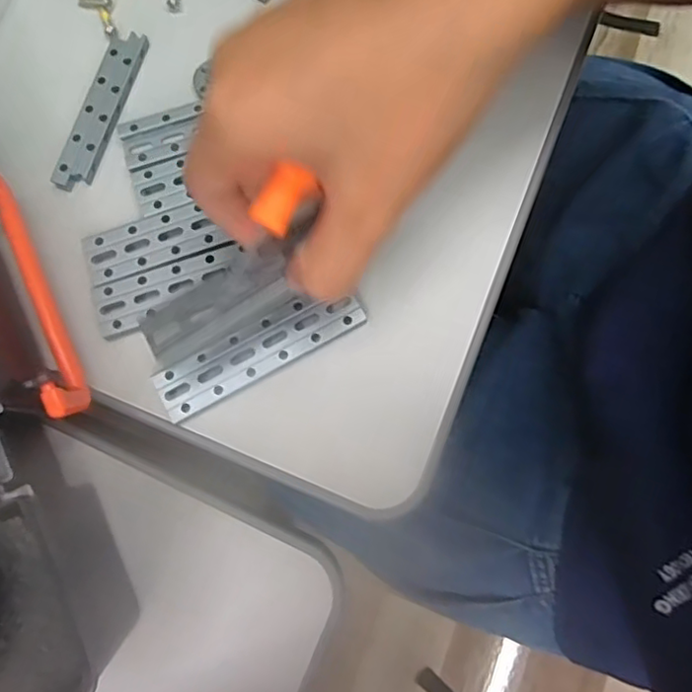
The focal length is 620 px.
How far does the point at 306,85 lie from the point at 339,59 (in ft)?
0.04

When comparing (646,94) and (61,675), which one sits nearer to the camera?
(61,675)

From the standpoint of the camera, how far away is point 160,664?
250 millimetres

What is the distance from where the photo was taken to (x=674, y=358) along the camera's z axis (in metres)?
0.31

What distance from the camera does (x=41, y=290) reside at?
26.2 cm

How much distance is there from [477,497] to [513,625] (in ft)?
0.33

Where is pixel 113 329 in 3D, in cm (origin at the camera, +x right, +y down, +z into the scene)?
(-10.4, -0.8, 26.7)

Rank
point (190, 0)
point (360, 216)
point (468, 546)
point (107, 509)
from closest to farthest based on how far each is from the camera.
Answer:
1. point (360, 216)
2. point (107, 509)
3. point (190, 0)
4. point (468, 546)

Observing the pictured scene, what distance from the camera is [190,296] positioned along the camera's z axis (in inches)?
9.31

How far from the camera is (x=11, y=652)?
192 millimetres

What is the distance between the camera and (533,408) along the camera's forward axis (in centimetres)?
43.2

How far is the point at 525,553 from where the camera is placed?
42.2 centimetres

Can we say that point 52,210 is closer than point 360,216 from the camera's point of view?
No

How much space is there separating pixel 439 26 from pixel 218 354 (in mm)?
158

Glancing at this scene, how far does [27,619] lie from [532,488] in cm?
31.8

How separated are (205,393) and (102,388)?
49mm

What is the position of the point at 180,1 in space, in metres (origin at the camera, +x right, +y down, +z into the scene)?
(-0.085, -0.176, 0.303)

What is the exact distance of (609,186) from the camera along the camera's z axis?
45.9cm

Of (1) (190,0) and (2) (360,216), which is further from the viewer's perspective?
(1) (190,0)

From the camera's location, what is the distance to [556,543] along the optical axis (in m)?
0.42

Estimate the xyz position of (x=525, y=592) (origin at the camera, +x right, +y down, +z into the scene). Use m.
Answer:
(0.116, 0.162, 0.431)

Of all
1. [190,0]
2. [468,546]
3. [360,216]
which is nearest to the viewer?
[360,216]

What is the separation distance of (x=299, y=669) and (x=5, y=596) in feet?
0.40
